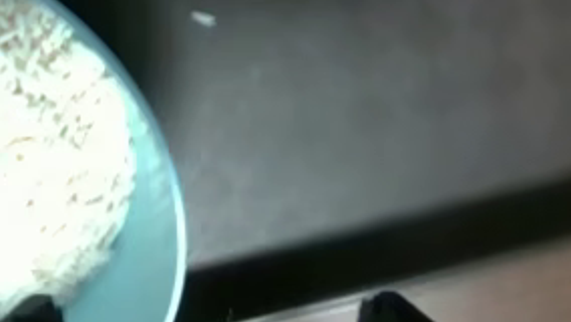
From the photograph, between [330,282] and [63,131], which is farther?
[330,282]

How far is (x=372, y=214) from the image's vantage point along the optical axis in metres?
0.182

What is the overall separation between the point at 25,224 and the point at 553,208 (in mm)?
140

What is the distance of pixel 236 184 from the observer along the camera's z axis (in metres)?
0.171

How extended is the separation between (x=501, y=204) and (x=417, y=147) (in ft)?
0.100

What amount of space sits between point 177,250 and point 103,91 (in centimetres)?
4.5

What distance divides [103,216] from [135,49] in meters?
0.042

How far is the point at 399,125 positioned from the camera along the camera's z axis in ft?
0.566

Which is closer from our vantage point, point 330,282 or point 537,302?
point 330,282

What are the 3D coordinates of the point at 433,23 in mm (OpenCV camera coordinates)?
(36, -34, 163)

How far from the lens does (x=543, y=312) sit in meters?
0.210

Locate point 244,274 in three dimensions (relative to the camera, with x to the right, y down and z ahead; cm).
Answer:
(-1.2, 3.1, 18.2)

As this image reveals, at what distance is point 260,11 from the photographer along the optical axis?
154mm

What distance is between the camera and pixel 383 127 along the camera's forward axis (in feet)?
0.563

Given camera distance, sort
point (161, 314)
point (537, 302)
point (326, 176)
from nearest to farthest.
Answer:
point (161, 314), point (326, 176), point (537, 302)

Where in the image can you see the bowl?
[155, 208]

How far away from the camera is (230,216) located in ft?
0.573

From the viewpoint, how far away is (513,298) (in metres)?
0.206
